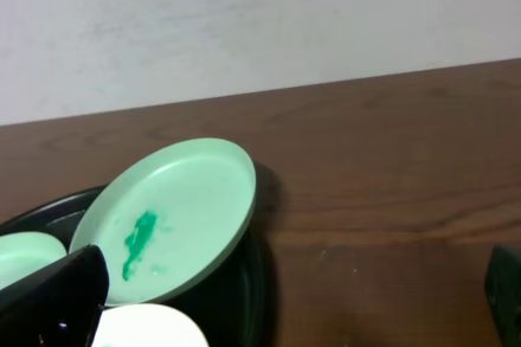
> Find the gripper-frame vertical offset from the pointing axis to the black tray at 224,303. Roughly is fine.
down 0.16 m
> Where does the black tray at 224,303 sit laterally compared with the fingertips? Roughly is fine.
left 0.05 m
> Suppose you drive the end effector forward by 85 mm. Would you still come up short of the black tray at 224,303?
yep
